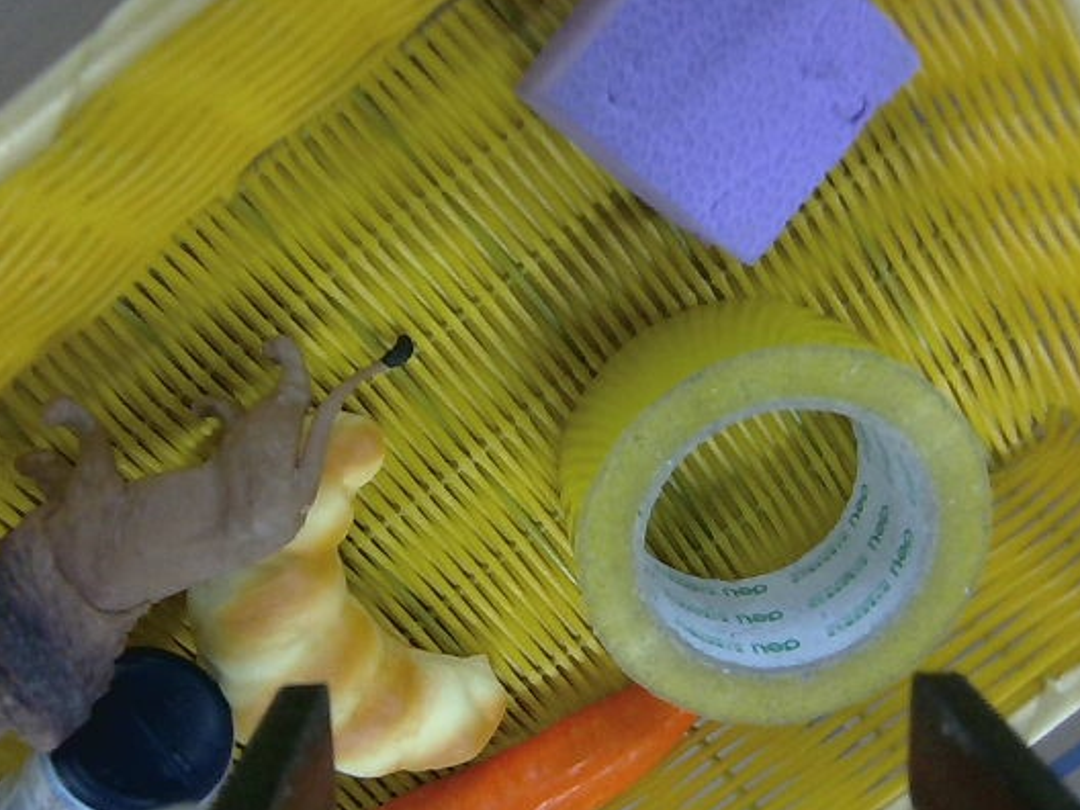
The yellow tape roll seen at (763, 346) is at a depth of 22.7 cm.
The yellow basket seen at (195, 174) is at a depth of 23.3 cm.
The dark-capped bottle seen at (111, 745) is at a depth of 23.1 cm.
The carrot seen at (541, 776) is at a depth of 29.1 cm.
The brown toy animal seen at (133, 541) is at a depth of 22.4 cm.
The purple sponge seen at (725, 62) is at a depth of 19.1 cm.
